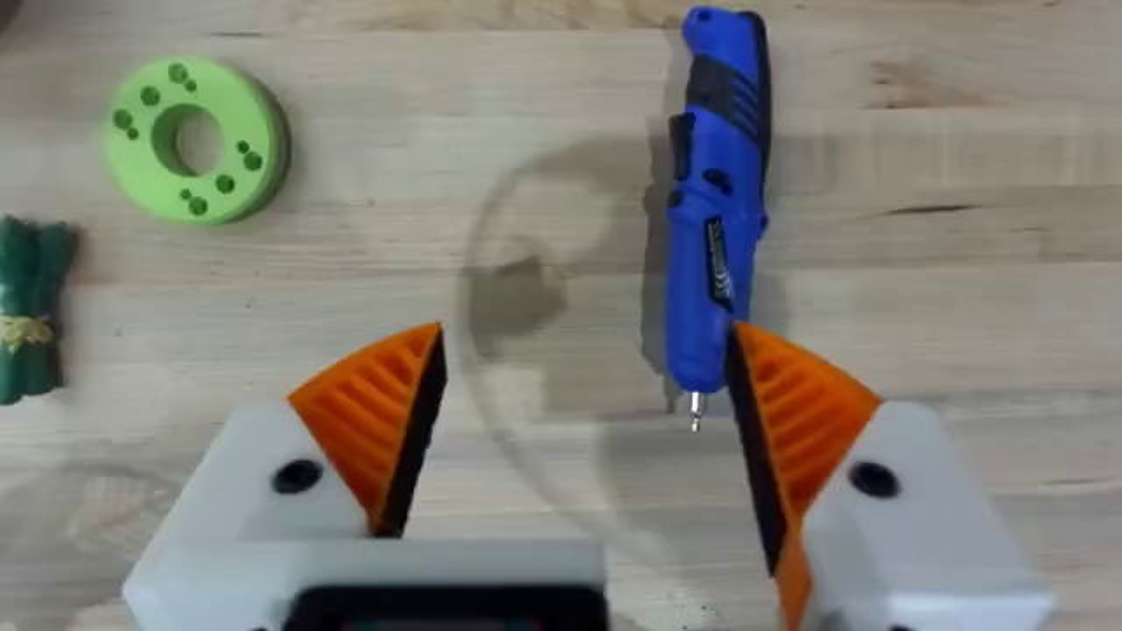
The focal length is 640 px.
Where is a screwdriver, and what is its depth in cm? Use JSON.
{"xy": [719, 209], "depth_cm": 33.2}
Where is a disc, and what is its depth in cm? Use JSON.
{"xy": [195, 139], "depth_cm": 35.5}
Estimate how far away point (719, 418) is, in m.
0.388
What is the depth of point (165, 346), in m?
0.371
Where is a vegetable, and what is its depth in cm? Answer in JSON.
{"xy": [32, 307], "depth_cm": 34.8}
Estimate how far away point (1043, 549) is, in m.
0.407
